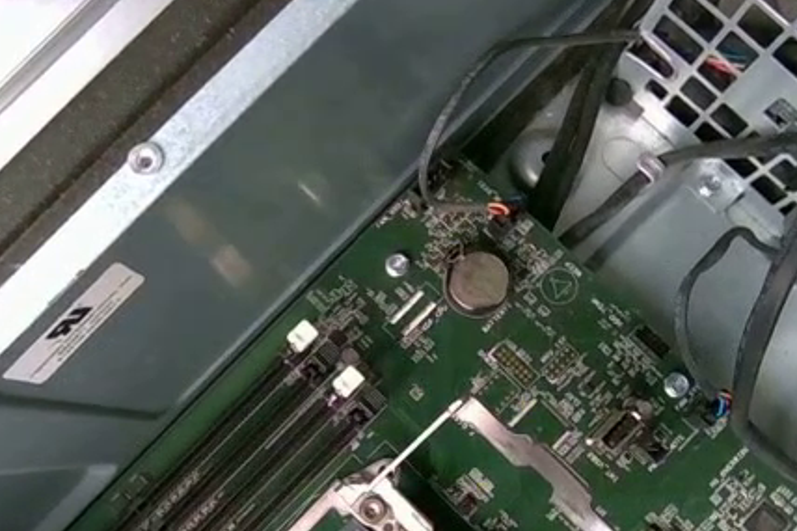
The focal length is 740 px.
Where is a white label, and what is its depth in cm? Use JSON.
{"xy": [86, 315], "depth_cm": 14.2}
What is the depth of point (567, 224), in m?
0.265
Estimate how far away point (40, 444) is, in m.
0.178
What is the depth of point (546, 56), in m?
0.269
